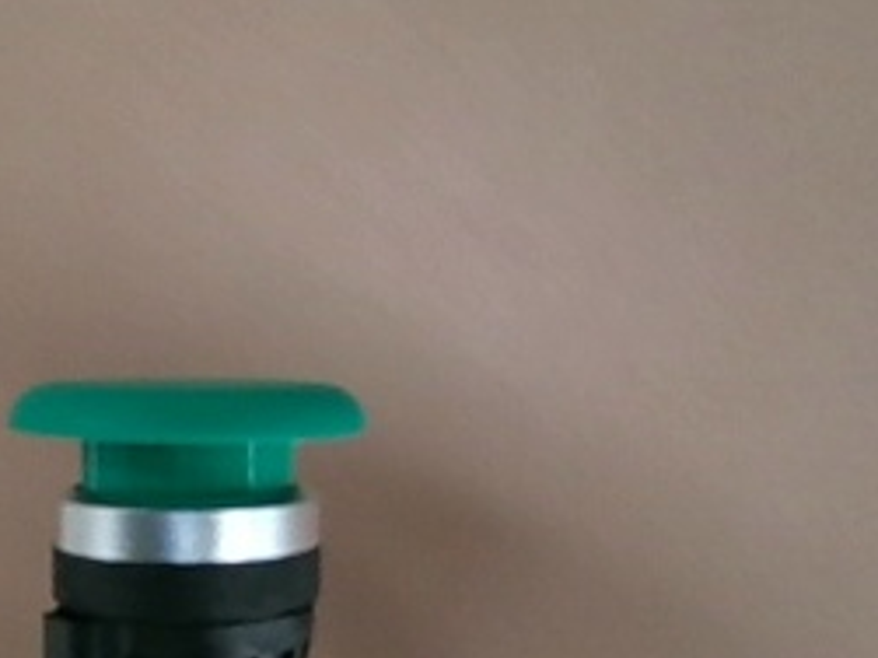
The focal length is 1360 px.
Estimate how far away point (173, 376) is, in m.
0.401
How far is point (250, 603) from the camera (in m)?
0.145
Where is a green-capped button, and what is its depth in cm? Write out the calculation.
Position in the image: (162, 439)
Opposite edges: (188, 383), (188, 505)
Apparent size = 505 - 383 = 122 px
Real size ≈ 1.3 cm
Depth = focal length × real size / apparent size = 1360 × 1.3 / 122 = 14.5 cm
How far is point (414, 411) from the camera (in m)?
0.395
